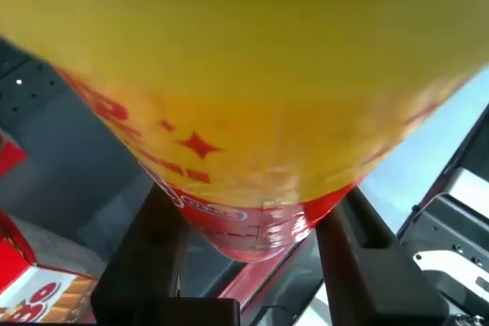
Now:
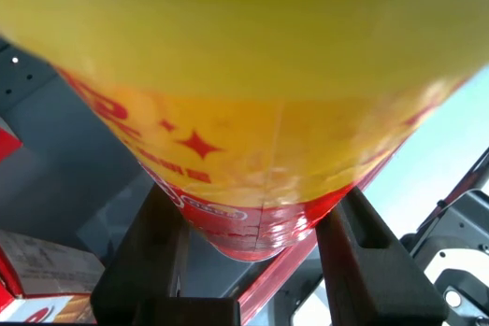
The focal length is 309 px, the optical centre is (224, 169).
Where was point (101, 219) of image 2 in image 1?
[99, 222]
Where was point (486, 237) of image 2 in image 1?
[458, 238]
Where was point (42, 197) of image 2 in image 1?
[45, 203]
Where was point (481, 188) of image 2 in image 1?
[449, 191]
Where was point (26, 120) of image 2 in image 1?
[31, 134]
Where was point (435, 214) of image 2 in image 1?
[410, 219]
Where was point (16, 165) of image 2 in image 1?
[21, 175]
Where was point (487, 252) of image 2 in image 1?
[460, 252]
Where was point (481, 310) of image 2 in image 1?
[460, 308]
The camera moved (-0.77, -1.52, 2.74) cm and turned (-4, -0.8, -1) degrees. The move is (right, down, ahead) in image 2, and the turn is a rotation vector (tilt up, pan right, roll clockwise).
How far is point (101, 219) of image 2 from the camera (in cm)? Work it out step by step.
Match in image 1: (99, 222)
Lens distortion: small
With the camera's turn undone = (99, 222) rotated by (4, 0.8, 1) degrees = (104, 198)
Parallax in y = 198 - 219 = -21 px
Pixels from centre = 198 - 169 = 29 px
Depth = (focal length · move down - pixels from centre · move ahead) / parallax = (309 · (-1.52) - 29 · 2.74) / (-21) = (-469.68 - 79.46) / (-21) = -549.14 / (-21) = 26.1 cm
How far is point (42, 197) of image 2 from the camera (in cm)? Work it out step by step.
Match in image 1: (45, 203)
Lens distortion: small
With the camera's turn undone = (45, 203) rotated by (4, 0.8, 1) degrees = (51, 178)
Parallax in y = 178 - 197 = -19 px
Pixels from centre = 178 - 169 = 9 px
Depth = (focal length · move down - pixels from centre · move ahead) / parallax = (309 · (-1.52) - 9 · 2.74) / (-19) = (-469.68 - 24.66) / (-19) = -494.34 / (-19) = 26.0 cm
